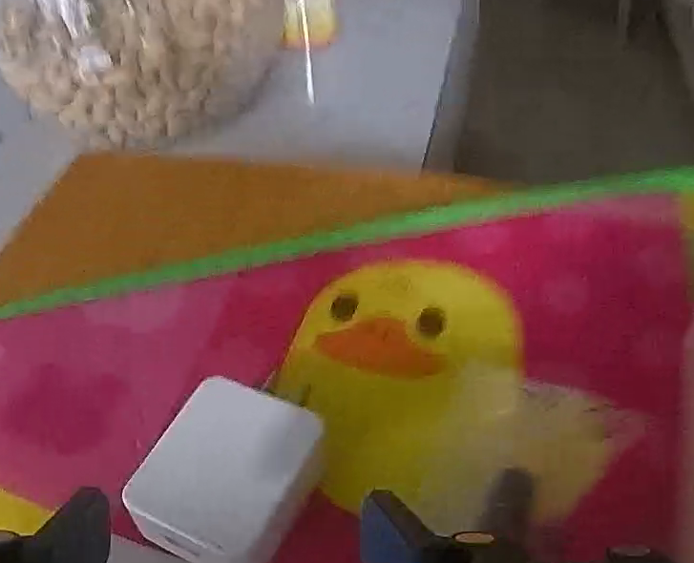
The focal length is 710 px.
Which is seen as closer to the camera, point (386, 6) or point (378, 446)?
point (378, 446)

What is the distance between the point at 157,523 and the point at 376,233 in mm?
167

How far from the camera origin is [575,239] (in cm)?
31.0

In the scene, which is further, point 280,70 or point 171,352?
point 280,70

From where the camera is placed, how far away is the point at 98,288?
299 mm

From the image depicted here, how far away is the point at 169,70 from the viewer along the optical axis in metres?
0.531

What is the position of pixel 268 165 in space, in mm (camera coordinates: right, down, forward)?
(-40, -61, 370)

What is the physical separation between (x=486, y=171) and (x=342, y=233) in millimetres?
924

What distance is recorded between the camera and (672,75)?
144.0cm

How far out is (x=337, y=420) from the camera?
24.6cm

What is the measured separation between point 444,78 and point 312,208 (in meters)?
0.393

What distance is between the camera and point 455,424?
24.4cm

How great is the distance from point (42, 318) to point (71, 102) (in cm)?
31.9

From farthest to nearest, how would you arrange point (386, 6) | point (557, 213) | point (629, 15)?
point (629, 15) → point (386, 6) → point (557, 213)

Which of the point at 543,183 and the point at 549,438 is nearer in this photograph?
the point at 549,438

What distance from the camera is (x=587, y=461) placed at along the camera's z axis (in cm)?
23.1

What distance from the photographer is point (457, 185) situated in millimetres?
348

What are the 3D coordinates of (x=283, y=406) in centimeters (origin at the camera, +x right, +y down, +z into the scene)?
(-2.0, 4.0, 22.3)

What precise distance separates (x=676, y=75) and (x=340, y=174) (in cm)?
137.6

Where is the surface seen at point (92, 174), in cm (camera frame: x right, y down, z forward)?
(-14.1, -6.2, 37.8)

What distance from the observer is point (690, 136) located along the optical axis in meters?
1.265

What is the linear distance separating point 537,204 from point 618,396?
10.9 cm

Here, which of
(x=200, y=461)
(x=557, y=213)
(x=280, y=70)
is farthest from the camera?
(x=280, y=70)
